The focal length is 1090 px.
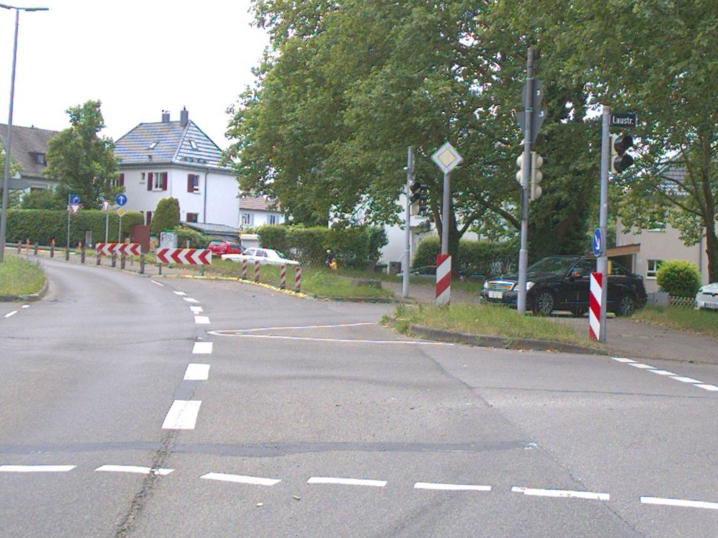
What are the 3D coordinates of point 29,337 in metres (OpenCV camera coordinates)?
(-4.85, 0.96, 16.35)

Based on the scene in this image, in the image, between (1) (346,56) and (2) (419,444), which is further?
(1) (346,56)

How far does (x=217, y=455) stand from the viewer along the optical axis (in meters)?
7.81

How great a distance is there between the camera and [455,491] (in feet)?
21.9

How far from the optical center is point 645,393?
449 inches

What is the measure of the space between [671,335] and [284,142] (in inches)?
1124

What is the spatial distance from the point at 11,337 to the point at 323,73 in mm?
22655

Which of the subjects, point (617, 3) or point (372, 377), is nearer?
point (372, 377)

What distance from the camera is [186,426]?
8.92 m

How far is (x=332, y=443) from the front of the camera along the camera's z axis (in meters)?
8.25

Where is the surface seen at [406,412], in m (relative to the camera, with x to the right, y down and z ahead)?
(0.43, 1.22, 9.78)

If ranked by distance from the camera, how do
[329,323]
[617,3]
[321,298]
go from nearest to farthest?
[617,3]
[329,323]
[321,298]

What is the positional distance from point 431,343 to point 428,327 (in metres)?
0.96

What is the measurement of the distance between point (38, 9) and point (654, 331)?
79.7ft

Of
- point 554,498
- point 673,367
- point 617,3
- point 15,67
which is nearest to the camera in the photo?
point 554,498

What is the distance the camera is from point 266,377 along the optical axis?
39.4 ft

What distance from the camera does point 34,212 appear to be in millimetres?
80988

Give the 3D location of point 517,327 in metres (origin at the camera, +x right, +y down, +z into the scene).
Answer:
(2.38, 0.84, 16.28)

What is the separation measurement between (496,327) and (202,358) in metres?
4.68

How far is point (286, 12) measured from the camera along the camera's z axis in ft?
158

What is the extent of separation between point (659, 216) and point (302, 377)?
45618 millimetres

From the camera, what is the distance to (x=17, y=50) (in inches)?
1411
